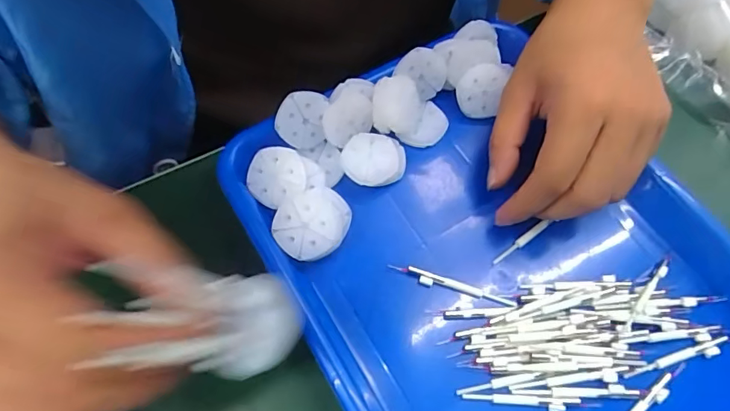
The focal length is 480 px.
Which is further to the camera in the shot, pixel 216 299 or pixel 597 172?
pixel 597 172

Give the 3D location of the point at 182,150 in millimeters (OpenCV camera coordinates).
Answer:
(-143, -43, 375)

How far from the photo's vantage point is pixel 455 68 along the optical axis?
1.112 feet

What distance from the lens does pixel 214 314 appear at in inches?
7.68

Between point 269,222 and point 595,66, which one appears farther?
point 269,222

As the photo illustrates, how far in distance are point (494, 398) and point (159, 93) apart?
0.280 m

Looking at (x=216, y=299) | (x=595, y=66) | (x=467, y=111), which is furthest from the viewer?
(x=467, y=111)

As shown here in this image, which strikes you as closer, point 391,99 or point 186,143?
point 391,99

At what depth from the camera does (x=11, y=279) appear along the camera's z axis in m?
0.166

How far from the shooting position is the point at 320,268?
30.4 cm

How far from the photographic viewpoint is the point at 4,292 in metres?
0.164

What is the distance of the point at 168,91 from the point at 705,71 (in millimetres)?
388

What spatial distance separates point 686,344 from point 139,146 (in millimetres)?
374

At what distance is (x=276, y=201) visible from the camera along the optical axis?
304 mm

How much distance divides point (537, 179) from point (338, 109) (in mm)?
134

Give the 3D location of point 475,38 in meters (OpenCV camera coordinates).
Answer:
(0.079, -0.119, 0.344)

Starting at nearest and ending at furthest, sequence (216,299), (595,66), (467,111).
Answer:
(216,299) → (595,66) → (467,111)

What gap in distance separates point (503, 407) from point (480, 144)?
0.177 m

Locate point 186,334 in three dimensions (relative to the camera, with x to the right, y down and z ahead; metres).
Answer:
(-0.070, 0.050, 0.187)

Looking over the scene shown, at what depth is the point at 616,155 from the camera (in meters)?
0.266

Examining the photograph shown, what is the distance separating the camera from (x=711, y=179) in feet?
1.148

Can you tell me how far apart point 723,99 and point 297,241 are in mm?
322

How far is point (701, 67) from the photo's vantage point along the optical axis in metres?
0.364
